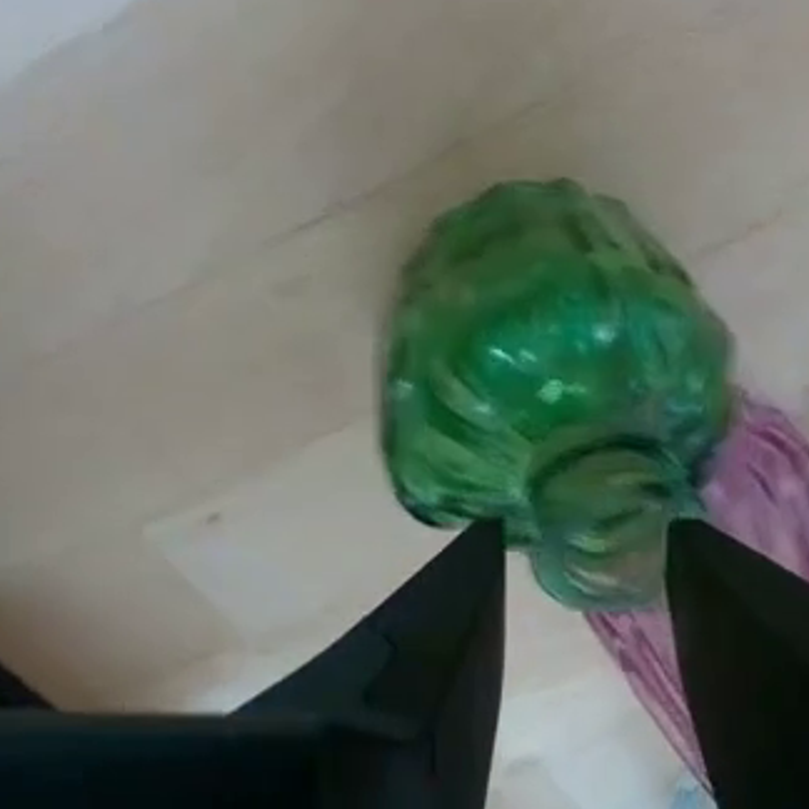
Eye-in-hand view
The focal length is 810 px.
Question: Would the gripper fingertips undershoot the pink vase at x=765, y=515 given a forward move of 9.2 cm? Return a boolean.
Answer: false

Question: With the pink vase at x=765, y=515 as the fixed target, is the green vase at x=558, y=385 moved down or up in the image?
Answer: down

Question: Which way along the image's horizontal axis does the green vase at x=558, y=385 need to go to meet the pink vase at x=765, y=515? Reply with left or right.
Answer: right

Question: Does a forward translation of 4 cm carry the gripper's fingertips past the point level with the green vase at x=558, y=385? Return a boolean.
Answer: true

